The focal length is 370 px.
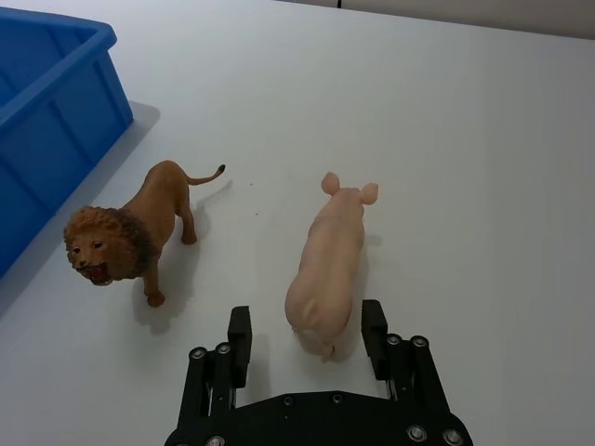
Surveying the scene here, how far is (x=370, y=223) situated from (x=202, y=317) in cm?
11.9

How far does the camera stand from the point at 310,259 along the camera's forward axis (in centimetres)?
17.2

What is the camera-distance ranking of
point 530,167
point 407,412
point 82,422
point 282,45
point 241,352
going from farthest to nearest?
point 282,45 > point 530,167 > point 82,422 > point 241,352 > point 407,412

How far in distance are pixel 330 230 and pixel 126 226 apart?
9.2 centimetres

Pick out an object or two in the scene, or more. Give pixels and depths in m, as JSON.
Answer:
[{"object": "pig", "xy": [329, 265], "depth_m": 0.171}, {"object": "lion", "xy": [131, 233], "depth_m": 0.160}, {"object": "box", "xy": [46, 112], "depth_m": 0.215}]

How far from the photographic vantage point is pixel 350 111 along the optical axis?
0.310 metres

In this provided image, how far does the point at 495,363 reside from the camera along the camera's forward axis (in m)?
0.184

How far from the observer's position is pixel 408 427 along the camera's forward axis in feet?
0.330

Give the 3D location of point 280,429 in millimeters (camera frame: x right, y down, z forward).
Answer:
(-4, 58, 102)

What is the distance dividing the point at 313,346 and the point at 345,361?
18 mm

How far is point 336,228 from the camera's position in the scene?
176mm

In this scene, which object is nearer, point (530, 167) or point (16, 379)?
point (16, 379)

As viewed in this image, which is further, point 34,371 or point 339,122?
point 339,122

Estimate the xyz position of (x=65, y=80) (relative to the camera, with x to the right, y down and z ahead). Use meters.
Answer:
(-0.139, -0.087, 0.219)

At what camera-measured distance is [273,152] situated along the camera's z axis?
0.918 feet

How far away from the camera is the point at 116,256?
0.503 ft

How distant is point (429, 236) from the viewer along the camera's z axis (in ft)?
0.762

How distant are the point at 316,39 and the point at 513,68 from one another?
0.194 meters
